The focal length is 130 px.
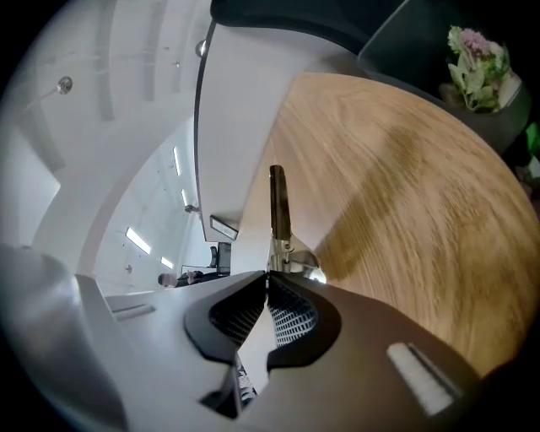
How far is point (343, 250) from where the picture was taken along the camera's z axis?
0.342ft

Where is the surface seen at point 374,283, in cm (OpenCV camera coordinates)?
(7.8, 5.4, 7.1)

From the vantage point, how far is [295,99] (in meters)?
0.23

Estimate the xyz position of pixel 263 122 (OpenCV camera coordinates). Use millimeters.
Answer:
(-17, -280, 355)

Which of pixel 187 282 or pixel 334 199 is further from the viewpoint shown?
pixel 187 282

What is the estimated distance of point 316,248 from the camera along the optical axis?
0.14 m

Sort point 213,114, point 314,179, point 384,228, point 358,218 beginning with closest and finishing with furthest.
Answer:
point 384,228, point 358,218, point 314,179, point 213,114

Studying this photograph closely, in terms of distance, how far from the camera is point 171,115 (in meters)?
2.06

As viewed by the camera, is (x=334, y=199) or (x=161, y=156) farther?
(x=161, y=156)

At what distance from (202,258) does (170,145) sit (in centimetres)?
474.9

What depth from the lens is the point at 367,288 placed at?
2.94 inches

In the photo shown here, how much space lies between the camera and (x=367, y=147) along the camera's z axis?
0.289 feet

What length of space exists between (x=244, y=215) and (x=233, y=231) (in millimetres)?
199

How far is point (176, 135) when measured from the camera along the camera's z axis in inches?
145.60

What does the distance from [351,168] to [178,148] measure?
579.6 cm

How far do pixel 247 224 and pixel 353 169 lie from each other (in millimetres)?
476

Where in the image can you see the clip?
[280,211]

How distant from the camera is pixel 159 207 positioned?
163.34 inches
